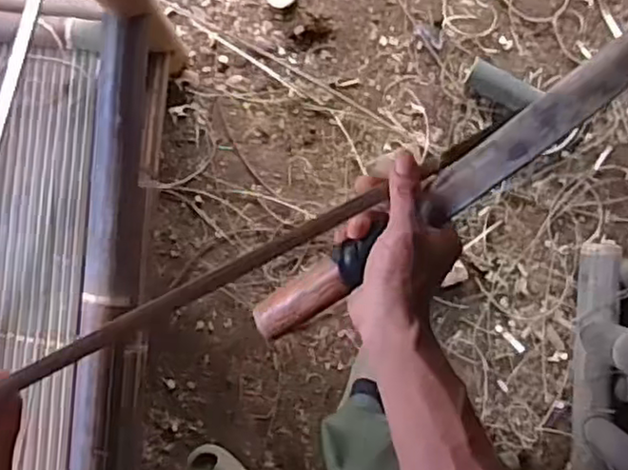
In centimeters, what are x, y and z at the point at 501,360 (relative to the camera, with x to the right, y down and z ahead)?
(37.4, 24.9, 131.7)

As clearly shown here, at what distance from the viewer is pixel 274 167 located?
4.463 feet

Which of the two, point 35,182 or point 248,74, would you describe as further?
point 248,74

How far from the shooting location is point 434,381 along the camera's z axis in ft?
1.431

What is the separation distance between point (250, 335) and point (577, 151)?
2.447 feet

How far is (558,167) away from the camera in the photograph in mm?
1314

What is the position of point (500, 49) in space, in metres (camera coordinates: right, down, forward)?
(0.377, -0.373, 1.336)

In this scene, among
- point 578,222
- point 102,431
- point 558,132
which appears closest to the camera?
point 558,132

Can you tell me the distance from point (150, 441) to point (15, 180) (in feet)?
2.000

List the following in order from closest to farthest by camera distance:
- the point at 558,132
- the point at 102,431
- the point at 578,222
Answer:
1. the point at 558,132
2. the point at 102,431
3. the point at 578,222

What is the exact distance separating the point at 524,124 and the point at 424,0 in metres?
0.968

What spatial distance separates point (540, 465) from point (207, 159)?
902 millimetres

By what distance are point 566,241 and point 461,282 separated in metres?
0.231

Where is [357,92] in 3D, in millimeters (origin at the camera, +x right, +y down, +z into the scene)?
(88, -289, 1354)

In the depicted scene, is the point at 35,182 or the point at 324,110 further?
the point at 324,110

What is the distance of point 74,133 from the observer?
1.069m

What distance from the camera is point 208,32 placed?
53.44 inches

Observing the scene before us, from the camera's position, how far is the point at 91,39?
3.494 ft

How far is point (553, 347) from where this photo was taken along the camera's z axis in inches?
51.47

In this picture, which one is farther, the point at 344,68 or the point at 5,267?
the point at 344,68

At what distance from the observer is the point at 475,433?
1.413ft

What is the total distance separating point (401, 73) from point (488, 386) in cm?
65.2

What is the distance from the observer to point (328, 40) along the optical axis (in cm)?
135.3
